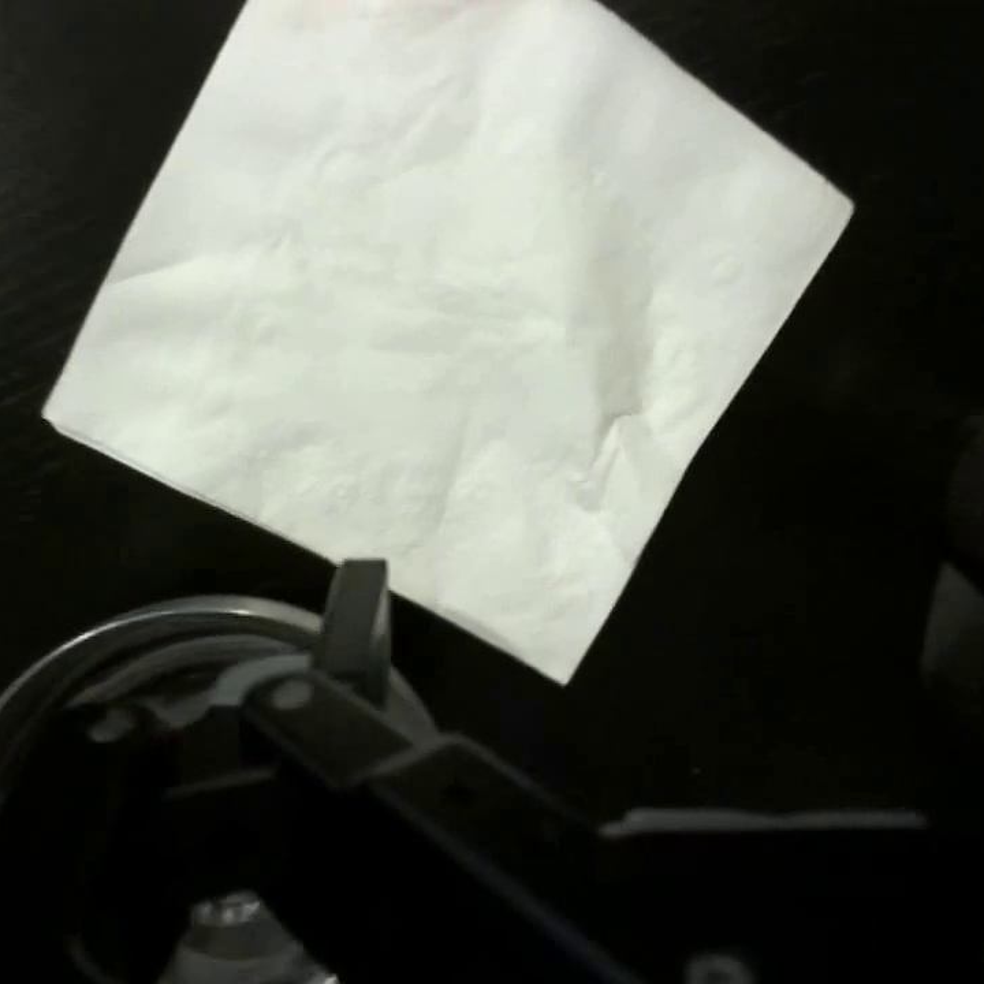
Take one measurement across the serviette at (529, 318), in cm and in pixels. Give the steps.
Real size: about 16.7 cm
Opposite edges: (175, 140), (722, 415)
Apparent size = sqrt((722 - 175)^2 + (415 - 140)^2) = 612 px
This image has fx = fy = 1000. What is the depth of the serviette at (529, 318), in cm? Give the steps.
Distance = focal length * real size / apparent size = 1000 * 16.7 / 612 = 27.3 cm
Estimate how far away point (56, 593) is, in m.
0.286
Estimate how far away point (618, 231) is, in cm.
27.5
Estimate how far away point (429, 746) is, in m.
0.098
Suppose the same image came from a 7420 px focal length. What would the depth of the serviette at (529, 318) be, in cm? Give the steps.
Distance = focal length * real size / apparent size = 7420 * 16.7 / 612 = 202.5 cm
